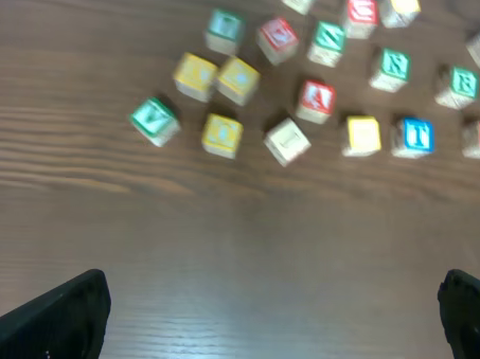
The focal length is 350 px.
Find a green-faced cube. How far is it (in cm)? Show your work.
Pixel: (153, 119)
Edge pixels: (140, 106), (171, 137)
Apparent span = sqrt((171 - 140)^2 + (137 - 106)^2) = 44 px
Physical span: about 4.0 cm
Depth = focal length * physical span / apparent span = 350 * 4.0 / 44 = 31.8 cm
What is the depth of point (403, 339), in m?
0.338
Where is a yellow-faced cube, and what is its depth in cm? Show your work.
Pixel: (197, 71)
Edge pixels: (188, 95), (203, 59)
Apparent span = sqrt((203 - 188)^2 + (95 - 59)^2) = 39 px
Physical span: about 3.9 cm
Depth = focal length * physical span / apparent span = 350 * 3.9 / 39 = 35.0 cm
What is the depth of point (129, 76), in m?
0.353
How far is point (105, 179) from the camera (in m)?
0.331
